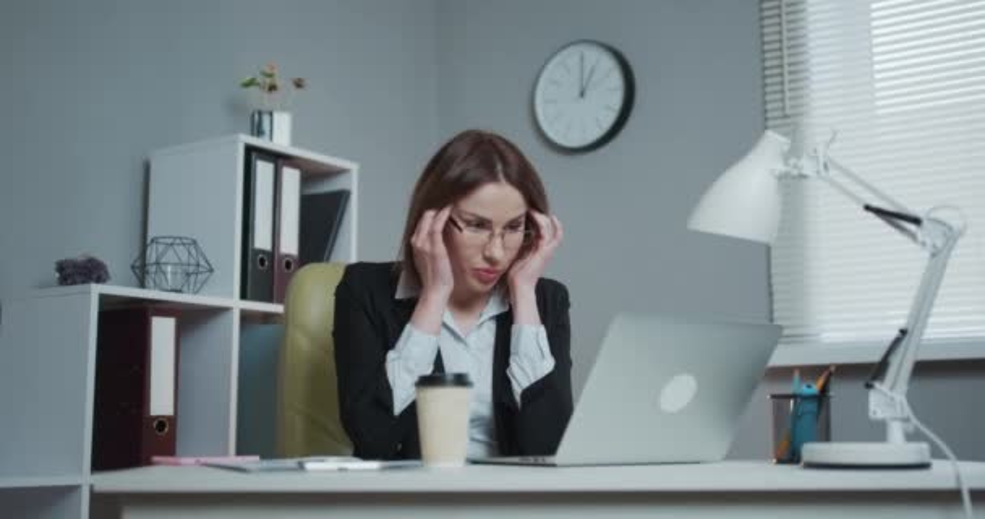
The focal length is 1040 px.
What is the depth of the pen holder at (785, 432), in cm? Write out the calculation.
Edges: (794, 393), (794, 463)
Actual size: about 8.5 cm
Size in pixels = 463 - 393 = 70 px
Depth = focal length * actual size / size in pixels = 1040 * 8.5 / 70 = 126.3 cm
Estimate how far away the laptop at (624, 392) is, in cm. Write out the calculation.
Edges: (489, 460), (779, 327)
Actual size: about 35.1 cm
Size in pixels = sqrt((779 - 489)^2 + (460 - 327)^2) = 319 px
Depth = focal length * actual size / size in pixels = 1040 * 35.1 / 319 = 114.4 cm
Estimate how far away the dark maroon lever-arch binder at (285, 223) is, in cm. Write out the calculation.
Edges: (285, 161), (281, 303)
Actual size: about 37.3 cm
Size in pixels = sqrt((285 - 281)^2 + (303 - 161)^2) = 142 px
Depth = focal length * actual size / size in pixels = 1040 * 37.3 / 142 = 273.2 cm
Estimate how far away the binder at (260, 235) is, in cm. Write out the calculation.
Edges: (260, 150), (256, 301)
Actual size: about 38.4 cm
Size in pixels = sqrt((260 - 256)^2 + (301 - 150)^2) = 151 px
Depth = focal length * actual size / size in pixels = 1040 * 38.4 / 151 = 264.5 cm
